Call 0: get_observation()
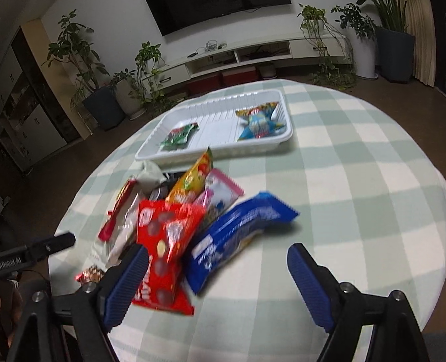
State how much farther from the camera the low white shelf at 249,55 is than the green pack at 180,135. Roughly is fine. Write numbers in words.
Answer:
one hundred thirty-three centimetres
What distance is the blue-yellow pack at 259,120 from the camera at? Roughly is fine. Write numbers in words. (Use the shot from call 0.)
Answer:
thirty centimetres
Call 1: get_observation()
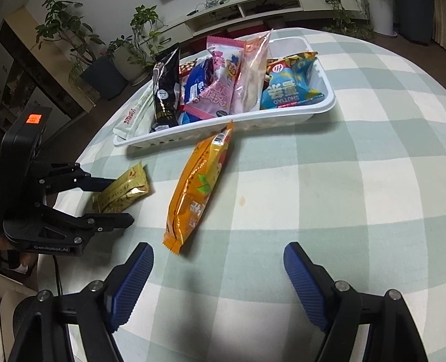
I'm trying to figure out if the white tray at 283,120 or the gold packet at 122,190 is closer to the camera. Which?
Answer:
the white tray
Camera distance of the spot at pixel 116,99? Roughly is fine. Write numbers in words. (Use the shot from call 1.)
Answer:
two hundred two centimetres
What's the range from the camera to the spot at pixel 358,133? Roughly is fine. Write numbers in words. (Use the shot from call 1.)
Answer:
sixteen centimetres
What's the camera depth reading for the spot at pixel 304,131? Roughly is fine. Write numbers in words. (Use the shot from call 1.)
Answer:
nineteen centimetres
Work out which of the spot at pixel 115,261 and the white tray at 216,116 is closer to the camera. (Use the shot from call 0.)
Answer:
the spot at pixel 115,261
